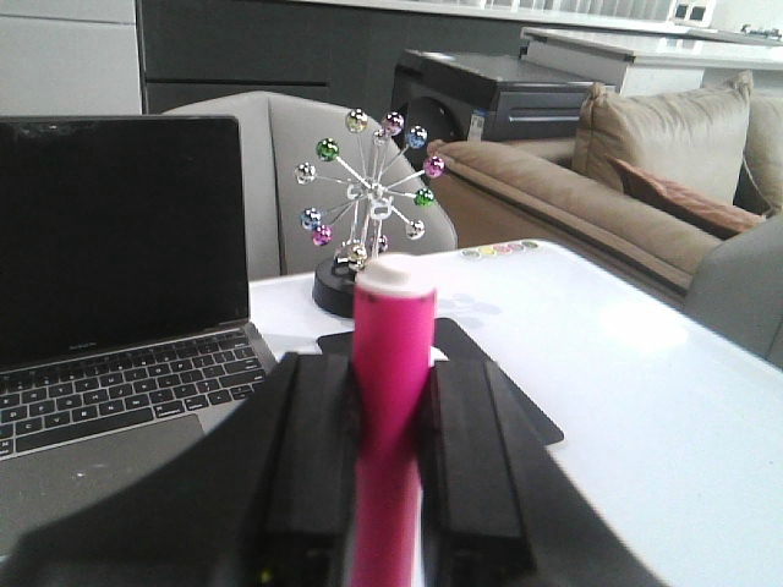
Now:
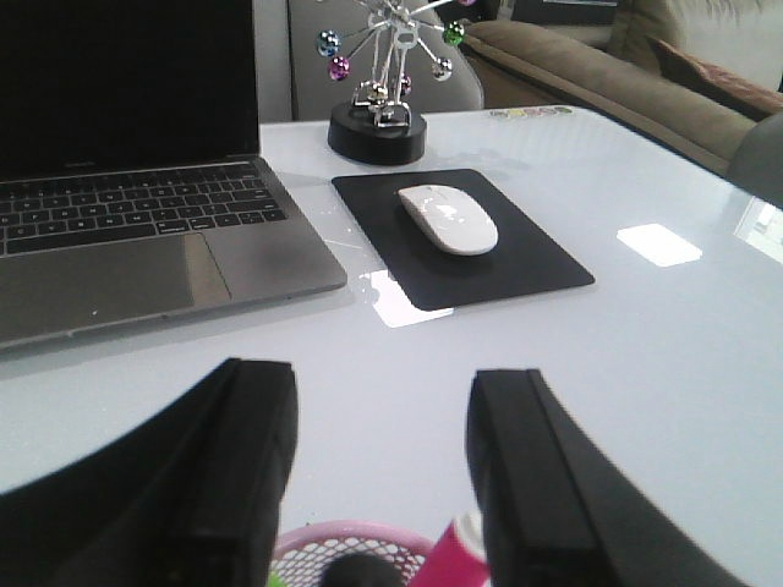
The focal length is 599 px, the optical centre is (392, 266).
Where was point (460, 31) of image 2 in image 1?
[429, 194]
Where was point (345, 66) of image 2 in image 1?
[327, 233]
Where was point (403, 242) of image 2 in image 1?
hidden
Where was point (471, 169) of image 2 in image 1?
[445, 317]
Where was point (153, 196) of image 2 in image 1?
[151, 375]
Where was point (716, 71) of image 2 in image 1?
[672, 187]
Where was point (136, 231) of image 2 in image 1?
[135, 417]
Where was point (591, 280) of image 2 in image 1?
[561, 437]
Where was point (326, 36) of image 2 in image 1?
[309, 213]
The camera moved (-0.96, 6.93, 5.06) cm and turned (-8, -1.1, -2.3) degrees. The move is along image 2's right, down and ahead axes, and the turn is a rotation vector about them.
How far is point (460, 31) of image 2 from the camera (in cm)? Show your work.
Same point in image 1: (429, 194)
Lens distortion: small
Without the rotation = (429, 194) rotated by (8, 1.1, 2.3) degrees = (446, 109)
Shift in y = 109 − 31 = 78 px
Pixels from centre = 109 − 266 = -157 px
Depth = (focal length × move down − pixels from centre × move ahead) / shift = (599 × 6.93 − (-157) × 5.06) / 78 = (4151.07 − (-794.42)) / 78 = 4945.49 / 78 = 63.4 cm
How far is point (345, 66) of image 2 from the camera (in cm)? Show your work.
Same point in image 1: (327, 233)
Lens distortion: small
Without the rotation = (327, 233) rotated by (8, 1.1, 2.3) degrees = (341, 146)
Shift in y = 146 − 66 = 80 px
Pixels from centre = 146 − 266 = -120 px
Depth = (focal length × move down − pixels from centre × move ahead) / shift = (599 × 6.93 − (-120) × 5.06) / 80 = (4151.07 − (-607.2)) / 80 = 4758.27 / 80 = 59.5 cm
